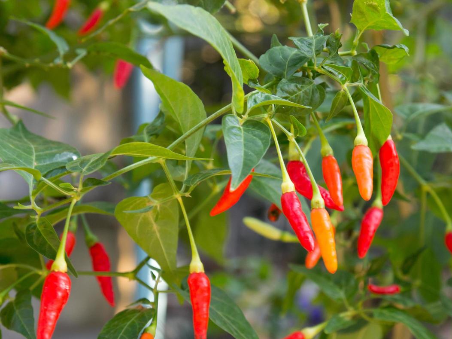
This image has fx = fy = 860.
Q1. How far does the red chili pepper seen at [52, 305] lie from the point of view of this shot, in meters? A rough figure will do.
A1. 0.32 meters.

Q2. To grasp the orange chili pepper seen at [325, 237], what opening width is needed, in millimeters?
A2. 7 millimeters.

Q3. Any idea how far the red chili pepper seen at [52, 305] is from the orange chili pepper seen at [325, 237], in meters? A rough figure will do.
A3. 0.11 meters.

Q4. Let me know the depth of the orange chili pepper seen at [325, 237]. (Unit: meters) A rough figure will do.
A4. 0.33 meters.

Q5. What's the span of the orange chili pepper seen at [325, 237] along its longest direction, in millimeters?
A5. 26 millimeters.

